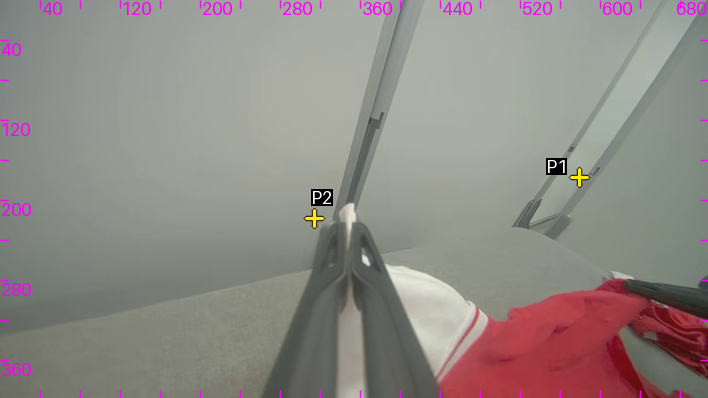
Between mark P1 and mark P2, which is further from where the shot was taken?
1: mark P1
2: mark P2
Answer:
1
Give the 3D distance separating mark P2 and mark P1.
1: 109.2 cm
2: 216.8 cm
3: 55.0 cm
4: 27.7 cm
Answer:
1
